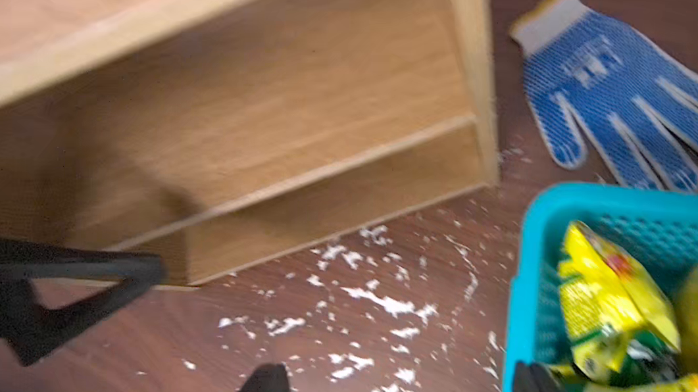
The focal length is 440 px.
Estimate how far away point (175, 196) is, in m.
0.280
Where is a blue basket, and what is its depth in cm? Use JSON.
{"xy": [670, 227], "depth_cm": 29.0}
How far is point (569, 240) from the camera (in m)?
0.288
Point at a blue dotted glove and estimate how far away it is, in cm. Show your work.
Location: (604, 82)
Opposite edges: (568, 167), (653, 43)
Size in the image = sqrt((653 - 568)^2 + (167 - 43)^2) = 150 px
Physical size: about 13.8 cm
Depth = focal length * physical size / size in the image = 440 * 13.8 / 150 = 40.5 cm
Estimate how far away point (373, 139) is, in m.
0.261
